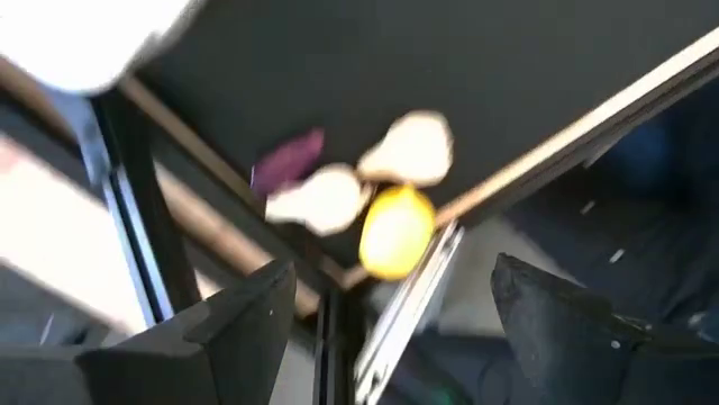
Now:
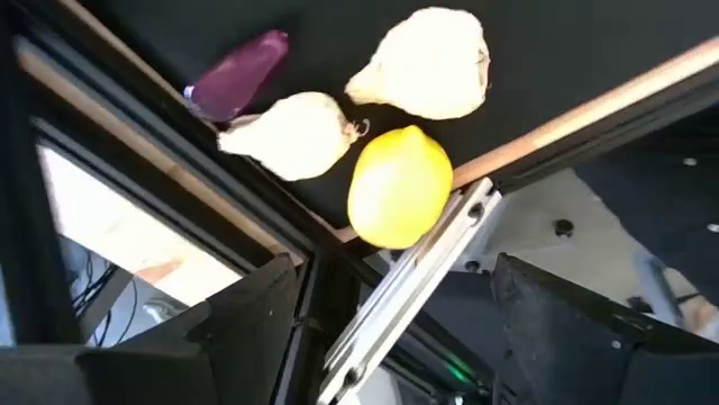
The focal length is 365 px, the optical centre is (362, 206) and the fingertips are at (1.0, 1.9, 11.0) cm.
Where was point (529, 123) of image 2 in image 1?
[476, 179]
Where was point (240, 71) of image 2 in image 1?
[290, 154]
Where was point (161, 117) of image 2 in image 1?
[221, 189]
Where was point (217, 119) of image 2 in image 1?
[269, 191]
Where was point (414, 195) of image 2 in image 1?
[411, 230]
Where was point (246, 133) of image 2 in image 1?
[290, 199]
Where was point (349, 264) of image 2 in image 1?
[356, 302]
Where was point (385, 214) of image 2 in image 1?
[390, 248]
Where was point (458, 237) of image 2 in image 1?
[437, 269]
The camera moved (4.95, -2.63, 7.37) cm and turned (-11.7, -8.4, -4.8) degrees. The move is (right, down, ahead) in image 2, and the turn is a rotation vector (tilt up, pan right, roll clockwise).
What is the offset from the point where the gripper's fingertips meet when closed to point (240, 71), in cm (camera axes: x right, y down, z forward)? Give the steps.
In image 1: (290, 154)
Lens distortion: small
Without the rotation = (290, 154) rotated by (11.7, 8.4, 4.8) degrees = (350, 72)
Parallax in x = 350 - 240 = 110 px
Pixels from centre = 350 - 362 = -12 px
Depth = (focal length * move right - pixels from centre * move ahead) / parallax = (365 * 4.95 - (-12) * 7.37) / 110 = (1806.75 - (-88.44)) / 110 = 1895.19 / 110 = 17.2 cm
Right of the camera = (x - centre x) * depth / focal length = (240 - 362) * 17.2 / 365 = -5.7 cm
Down from the camera = (y - centre y) * depth / focal length = (71 - 206) * 17.2 / 365 = -6.4 cm
Offset = (right, down, depth) - fingertips = (-5.7, -6.4, 17.2) - (1.0, 1.9, 11.0) = (-6.7, -8.3, 6.2) cm
Would the fingertips close on that exact spot? no
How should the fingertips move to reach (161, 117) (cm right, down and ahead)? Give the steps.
In image 1: (221, 189)
Lens distortion: small
Without the rotation = (221, 189) rotated by (11.7, 8.4, 4.8) degrees = (281, 105)
Parallax in x = 281 - 161 = 120 px
Pixels from centre = 281 - 362 = -81 px
Depth = (focal length * move right - pixels from centre * move ahead) / parallax = (365 * 4.95 - (-81) * 7.37) / 120 = (1806.75 - (-596.97)) / 120 = 2403.72 / 120 = 20.0 cm
Right of the camera = (x - centre x) * depth / focal length = (161 - 362) * 20.0 / 365 = -11.0 cm
Down from the camera = (y - centre y) * depth / focal length = (117 - 206) * 20.0 / 365 = -4.9 cm
Offset = (right, down, depth) - fingertips = (-11.0, -4.9, 20.0) - (1.0, 1.9, 11.0) = (-12.0, -6.8, 9.0) cm
Would the fingertips close on that exact spot? no
